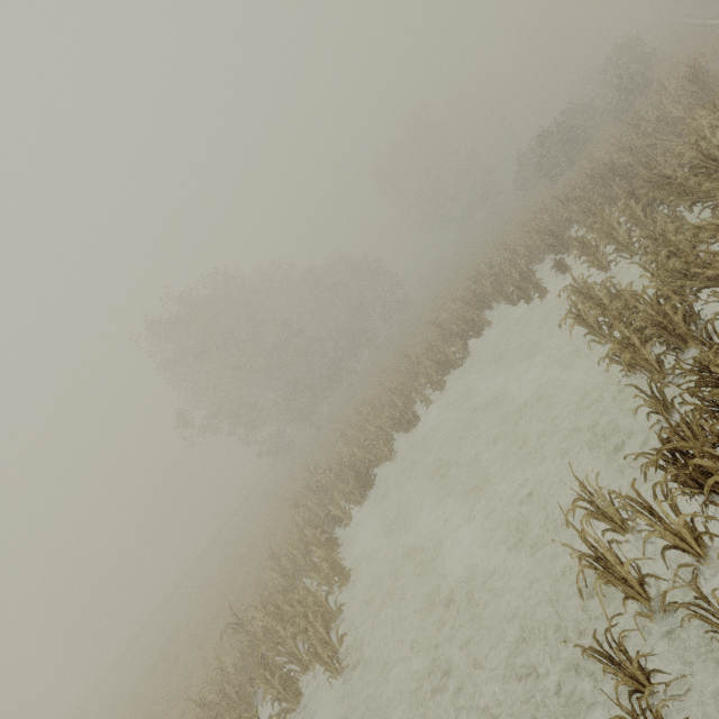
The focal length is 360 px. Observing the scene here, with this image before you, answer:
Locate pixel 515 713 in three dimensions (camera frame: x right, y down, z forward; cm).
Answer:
(226, 514, 521)

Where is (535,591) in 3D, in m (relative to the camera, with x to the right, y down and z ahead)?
(3.08, 4.06, 6.30)

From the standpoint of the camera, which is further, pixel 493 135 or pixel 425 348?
pixel 493 135

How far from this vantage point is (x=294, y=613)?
31.1 ft

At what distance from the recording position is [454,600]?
301 inches

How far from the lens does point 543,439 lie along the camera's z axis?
29.5ft

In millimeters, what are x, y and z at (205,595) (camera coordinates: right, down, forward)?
(-9473, 14503, 22047)

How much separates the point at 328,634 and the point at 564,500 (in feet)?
20.7

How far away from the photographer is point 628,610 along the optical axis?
4980 mm

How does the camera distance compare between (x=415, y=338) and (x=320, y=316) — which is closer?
(x=415, y=338)

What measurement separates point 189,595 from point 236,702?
2260 centimetres

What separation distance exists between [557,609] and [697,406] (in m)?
3.85

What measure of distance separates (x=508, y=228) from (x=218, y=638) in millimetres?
31996

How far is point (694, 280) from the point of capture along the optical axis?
696 cm

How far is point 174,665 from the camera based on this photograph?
57.4ft

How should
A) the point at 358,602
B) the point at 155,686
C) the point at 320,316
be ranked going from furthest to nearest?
the point at 320,316
the point at 155,686
the point at 358,602

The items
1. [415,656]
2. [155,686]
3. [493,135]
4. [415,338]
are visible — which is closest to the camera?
[415,656]

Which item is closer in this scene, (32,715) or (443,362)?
(443,362)

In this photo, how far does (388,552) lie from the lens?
11.1 metres

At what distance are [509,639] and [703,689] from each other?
2.72 m

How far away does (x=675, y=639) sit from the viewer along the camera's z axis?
4.38m

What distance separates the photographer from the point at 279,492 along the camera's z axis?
27609mm
